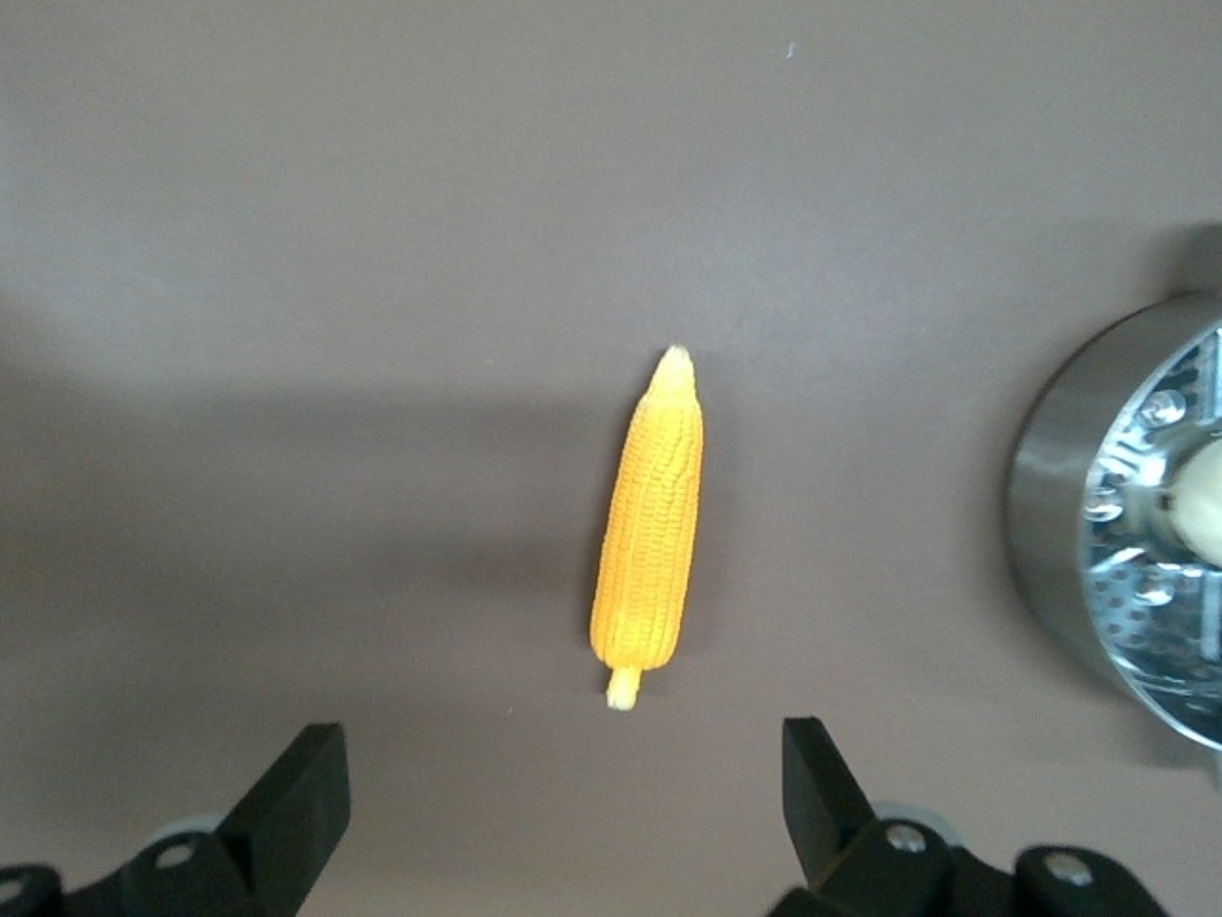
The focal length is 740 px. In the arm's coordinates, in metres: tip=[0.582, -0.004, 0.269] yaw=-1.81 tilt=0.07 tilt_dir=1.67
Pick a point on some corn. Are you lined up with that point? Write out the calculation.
Corn: at (652, 526)
Going straight down, the gripper lands at: (618, 515)
Offset right in the picture: about 0.017 m
Offset up in the picture: about -0.004 m
Picture right, in the arm's axes = (cos(yaw), sin(yaw)) = (cos(-1.81), sin(-1.81)) = (-0.237, -0.972)
Picture up, in the arm's axes = (-sin(yaw), cos(yaw)) = (0.972, -0.237)
Move = offset right * picture right + offset up * picture up = 0.017 * (-0.237, -0.972) + (-0.004) * (0.972, -0.237) = (-0.008, -0.016) m
New position = tip + move = (0.582, -0.004) + (-0.008, -0.016) = (0.574, -0.020) m
Length of the move = sqrt((-0.008)^2 + (-0.016)^2) = 0.018 m
Lined up (within 0.02 m)? 0.018 < 0.02, so yes
